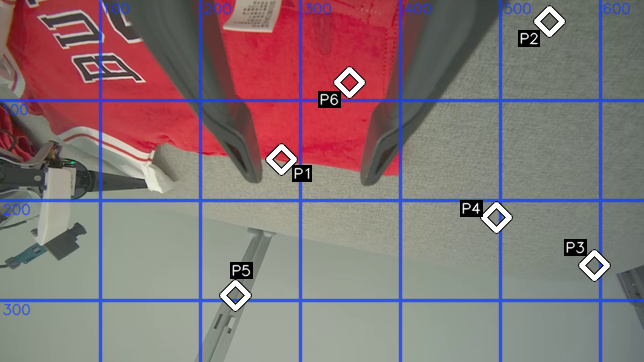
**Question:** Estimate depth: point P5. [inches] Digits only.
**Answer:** 24.5

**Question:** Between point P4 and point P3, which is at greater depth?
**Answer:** point P3

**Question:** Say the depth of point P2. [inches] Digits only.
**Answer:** 4.7

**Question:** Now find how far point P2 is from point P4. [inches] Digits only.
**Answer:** 6.8

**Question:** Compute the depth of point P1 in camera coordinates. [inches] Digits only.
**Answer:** 9.1

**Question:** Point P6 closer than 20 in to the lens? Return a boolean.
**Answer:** true

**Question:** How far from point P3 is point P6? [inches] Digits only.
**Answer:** 14.2

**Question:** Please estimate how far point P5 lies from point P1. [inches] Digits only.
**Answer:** 20.7

